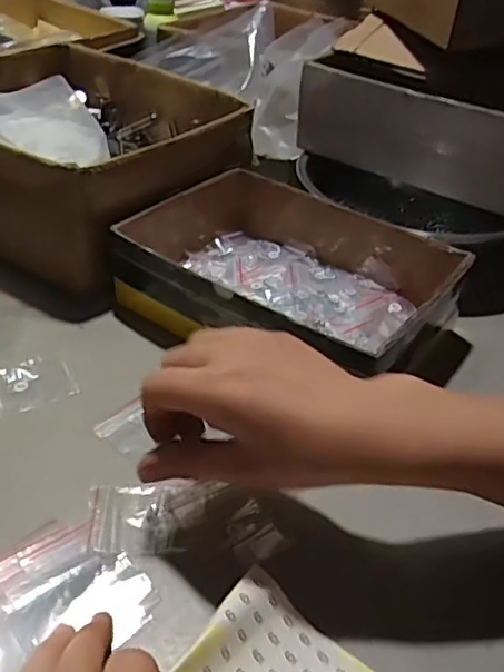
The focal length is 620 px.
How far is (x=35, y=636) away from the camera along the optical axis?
30.8 cm

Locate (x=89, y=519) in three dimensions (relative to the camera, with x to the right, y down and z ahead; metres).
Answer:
(-0.095, 0.107, 0.368)

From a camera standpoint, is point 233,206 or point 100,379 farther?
point 233,206

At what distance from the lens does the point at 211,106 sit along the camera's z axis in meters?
0.669

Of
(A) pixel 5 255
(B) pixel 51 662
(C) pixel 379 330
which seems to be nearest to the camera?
(B) pixel 51 662

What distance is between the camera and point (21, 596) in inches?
12.72

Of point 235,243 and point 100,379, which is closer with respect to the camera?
point 100,379

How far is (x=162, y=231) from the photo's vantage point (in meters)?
0.555

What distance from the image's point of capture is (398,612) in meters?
0.363

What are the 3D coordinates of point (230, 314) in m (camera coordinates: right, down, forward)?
(-0.015, -0.016, 0.449)

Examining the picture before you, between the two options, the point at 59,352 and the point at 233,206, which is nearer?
the point at 59,352

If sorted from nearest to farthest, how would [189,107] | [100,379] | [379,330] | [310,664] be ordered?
[310,664]
[100,379]
[379,330]
[189,107]

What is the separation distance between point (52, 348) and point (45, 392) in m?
0.047

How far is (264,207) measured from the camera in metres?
0.621

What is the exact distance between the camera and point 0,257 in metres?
0.589

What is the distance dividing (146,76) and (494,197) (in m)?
0.407

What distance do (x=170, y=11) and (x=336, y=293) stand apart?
2.216 feet

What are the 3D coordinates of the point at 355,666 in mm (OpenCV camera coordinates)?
(52, 165, 315)

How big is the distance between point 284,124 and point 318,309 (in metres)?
0.294

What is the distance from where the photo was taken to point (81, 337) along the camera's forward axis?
1.641 ft

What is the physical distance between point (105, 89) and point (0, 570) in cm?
59.7

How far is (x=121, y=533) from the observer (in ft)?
1.187

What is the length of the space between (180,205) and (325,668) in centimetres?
39.3
